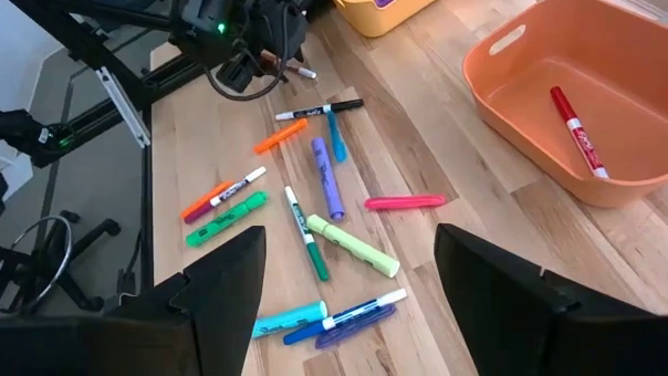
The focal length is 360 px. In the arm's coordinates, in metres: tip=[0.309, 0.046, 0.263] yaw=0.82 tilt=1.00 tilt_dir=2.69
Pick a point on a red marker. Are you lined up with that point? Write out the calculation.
Red marker: at (573, 127)
Where the gripper would land if lowered vertically: (461, 350)
Error right in the image ≈ 0.150 m
Error up in the image ≈ 0.199 m
Image right, in the arm's axes = (cos(yaw), sin(yaw)) = (cos(0.82), sin(0.82)) = (0.682, 0.731)
Image up, in the arm's axes = (-sin(yaw), cos(yaw)) = (-0.731, 0.682)
Move = error right × image right + error up × image up = 0.150 × (0.682, 0.731) + 0.199 × (-0.731, 0.682) = (-0.043, 0.245) m
Target = tip + move = (0.309, 0.046) + (-0.043, 0.245) = (0.266, 0.291) m
Distance to move = √((-0.043)² + 0.245²) = 0.249 m
Lined up (within 0.02 m)? 0.249 ≥ 0.02, so no
